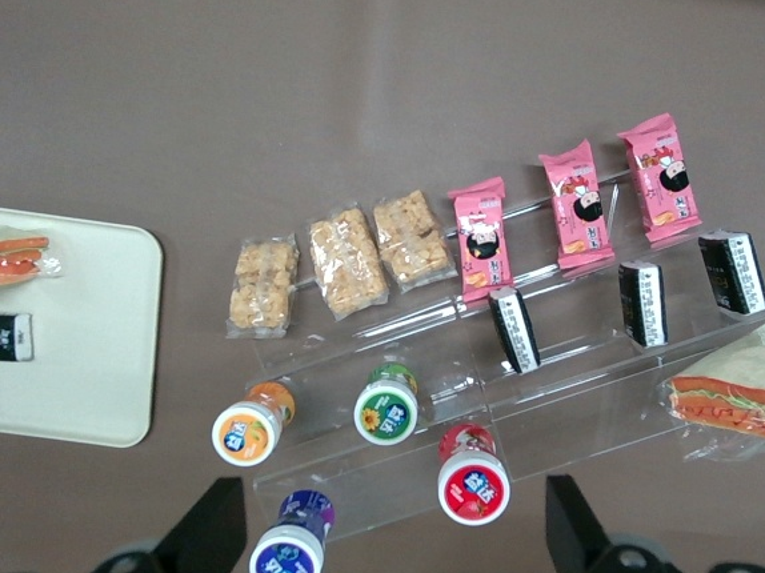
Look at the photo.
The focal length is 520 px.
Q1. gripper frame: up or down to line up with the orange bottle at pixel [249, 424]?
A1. down

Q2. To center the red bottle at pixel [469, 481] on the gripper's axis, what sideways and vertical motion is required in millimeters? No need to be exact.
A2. 37 mm to the right, then 110 mm down

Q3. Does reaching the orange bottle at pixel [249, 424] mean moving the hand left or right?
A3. left

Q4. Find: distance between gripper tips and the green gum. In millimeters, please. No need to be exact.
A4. approximately 298 mm

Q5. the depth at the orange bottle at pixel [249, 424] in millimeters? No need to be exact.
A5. approximately 444 mm

